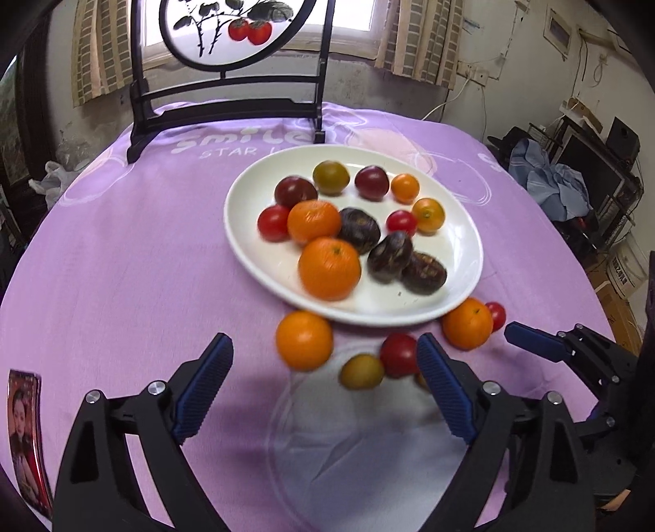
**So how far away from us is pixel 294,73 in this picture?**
Looks like 78.1 centimetres.

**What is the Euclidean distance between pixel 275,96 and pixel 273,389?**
It comes to 107.6 centimetres.

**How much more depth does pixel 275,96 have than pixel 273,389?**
70.1 centimetres.

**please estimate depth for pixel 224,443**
Around 12.3 centimetres.

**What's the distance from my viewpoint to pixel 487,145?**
Its depth is about 104.3 centimetres.

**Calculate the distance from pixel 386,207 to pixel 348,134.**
roughly 21.9 centimetres

